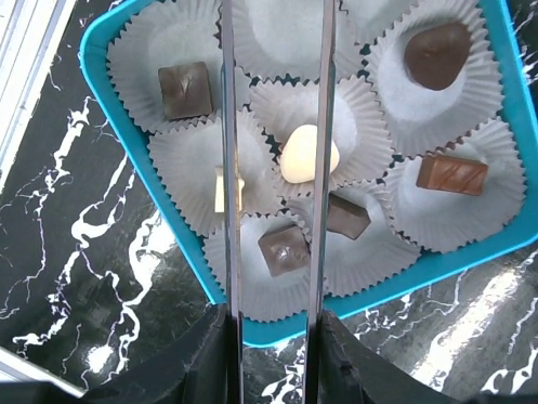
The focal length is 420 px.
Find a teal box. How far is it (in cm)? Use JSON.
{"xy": [530, 224], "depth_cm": 22.1}
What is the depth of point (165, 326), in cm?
30.4
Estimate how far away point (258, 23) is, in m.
0.23
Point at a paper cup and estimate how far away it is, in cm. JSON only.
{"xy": [424, 118], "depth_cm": 23.8}
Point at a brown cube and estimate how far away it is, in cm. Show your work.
Position in the image: (444, 173)
Opposite edges: (420, 170), (484, 179)
Size in the image = √((484 - 420)² + (179 - 170)²) = 65 px
Real size ≈ 3.6 cm
Depth = focal length · real size / size in the image = 420 · 3.6 / 65 = 23.3 cm
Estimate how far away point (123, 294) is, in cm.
29.7
